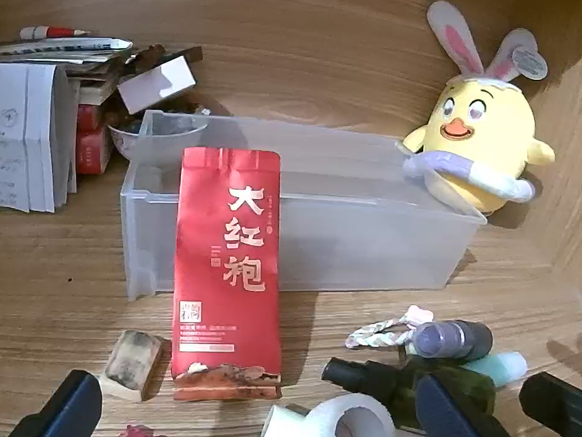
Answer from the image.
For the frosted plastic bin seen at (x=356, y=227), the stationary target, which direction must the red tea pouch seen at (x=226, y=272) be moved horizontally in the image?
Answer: Right
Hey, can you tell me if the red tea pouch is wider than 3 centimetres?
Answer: Yes
